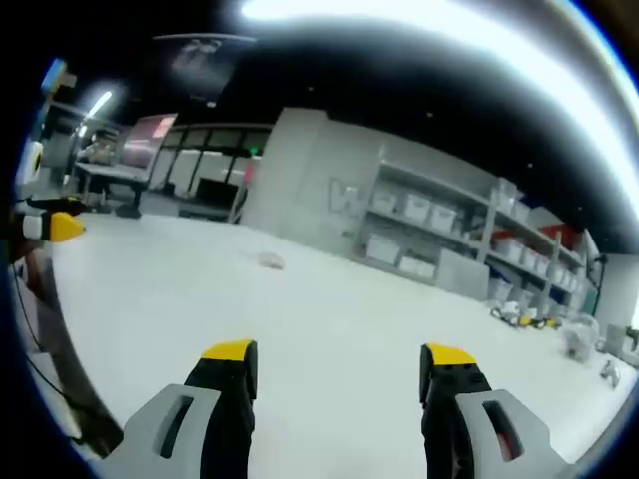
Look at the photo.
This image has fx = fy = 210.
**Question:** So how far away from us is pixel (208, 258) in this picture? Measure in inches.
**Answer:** Approximately 15.6 inches

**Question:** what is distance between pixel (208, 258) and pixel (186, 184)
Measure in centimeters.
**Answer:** Approximately 417.0 centimeters

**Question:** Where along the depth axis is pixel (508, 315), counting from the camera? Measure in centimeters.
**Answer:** Approximately 61.3 centimeters

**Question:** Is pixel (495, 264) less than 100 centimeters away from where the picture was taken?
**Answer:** No

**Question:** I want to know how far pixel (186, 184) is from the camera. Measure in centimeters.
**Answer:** Approximately 335.2 centimeters

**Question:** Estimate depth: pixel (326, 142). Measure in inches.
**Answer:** Approximately 113.5 inches

